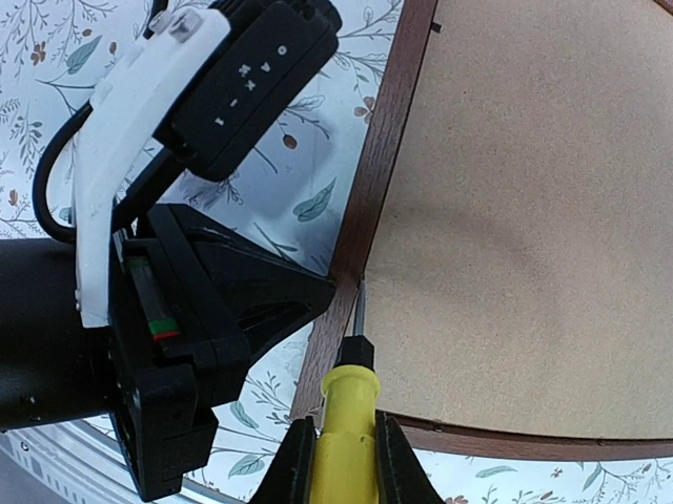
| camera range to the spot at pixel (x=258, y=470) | 0.20m |
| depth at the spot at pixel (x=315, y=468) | 0.08m |
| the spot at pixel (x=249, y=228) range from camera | 0.18m |
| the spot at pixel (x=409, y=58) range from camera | 0.15m |
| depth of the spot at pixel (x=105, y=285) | 0.06m |
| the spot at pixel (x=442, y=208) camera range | 0.16m |
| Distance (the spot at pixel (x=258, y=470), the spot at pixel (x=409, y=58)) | 0.26m |
